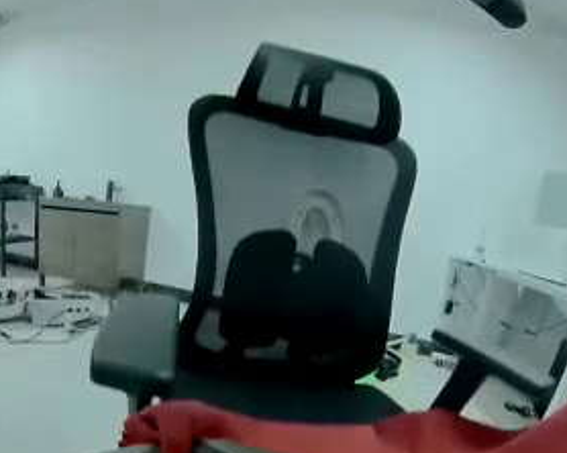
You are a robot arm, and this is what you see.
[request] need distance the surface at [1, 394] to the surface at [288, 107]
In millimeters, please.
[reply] 1263 mm
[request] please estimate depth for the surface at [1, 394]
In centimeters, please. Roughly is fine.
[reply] 65 cm
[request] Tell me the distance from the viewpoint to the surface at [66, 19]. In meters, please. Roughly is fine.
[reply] 2.18 m
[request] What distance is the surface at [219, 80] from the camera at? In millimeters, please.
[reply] 2203 mm
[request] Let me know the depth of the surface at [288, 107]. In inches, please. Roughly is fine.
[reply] 26 in
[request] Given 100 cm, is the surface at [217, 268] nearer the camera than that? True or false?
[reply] true
